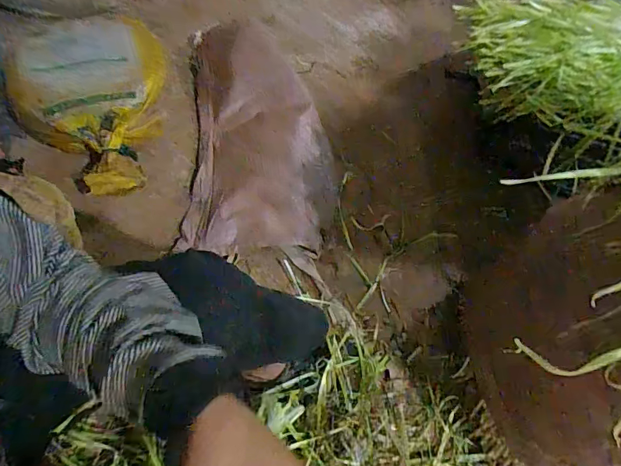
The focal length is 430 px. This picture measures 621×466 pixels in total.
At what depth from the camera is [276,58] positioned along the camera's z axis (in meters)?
1.270

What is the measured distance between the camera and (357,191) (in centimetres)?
104.2

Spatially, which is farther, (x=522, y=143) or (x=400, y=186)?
(x=400, y=186)

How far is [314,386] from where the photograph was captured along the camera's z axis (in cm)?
71.7

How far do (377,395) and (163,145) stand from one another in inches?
28.92

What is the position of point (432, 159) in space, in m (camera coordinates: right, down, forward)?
(0.299, -0.180, 1.057)

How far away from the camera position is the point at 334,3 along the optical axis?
1.569 metres

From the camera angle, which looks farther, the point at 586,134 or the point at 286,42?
the point at 286,42

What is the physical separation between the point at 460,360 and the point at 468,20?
2.366ft

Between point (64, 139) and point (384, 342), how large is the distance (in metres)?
0.796

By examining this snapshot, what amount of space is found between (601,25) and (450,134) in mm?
345

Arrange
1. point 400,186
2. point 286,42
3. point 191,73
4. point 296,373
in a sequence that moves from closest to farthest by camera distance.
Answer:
point 296,373 → point 400,186 → point 191,73 → point 286,42

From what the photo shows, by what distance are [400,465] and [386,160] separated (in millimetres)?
678

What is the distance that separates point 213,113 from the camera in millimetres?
1090

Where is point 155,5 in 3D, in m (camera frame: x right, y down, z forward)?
(-0.507, -0.745, 1.412)

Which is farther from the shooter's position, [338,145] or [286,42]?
[286,42]

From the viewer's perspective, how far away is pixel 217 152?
1058 millimetres

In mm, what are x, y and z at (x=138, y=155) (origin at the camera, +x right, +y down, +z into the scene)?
(-394, -177, 988)

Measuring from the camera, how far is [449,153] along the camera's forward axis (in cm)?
104.1

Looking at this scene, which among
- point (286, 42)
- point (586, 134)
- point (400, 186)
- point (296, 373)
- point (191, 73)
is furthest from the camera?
point (286, 42)

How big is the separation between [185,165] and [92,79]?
262 mm

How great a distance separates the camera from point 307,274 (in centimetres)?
90.9

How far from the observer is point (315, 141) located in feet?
3.582
